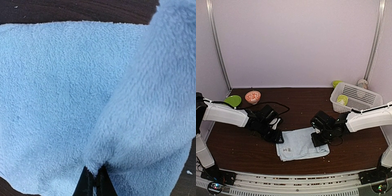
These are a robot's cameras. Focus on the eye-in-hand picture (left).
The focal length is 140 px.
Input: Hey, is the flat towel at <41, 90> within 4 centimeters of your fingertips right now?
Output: No
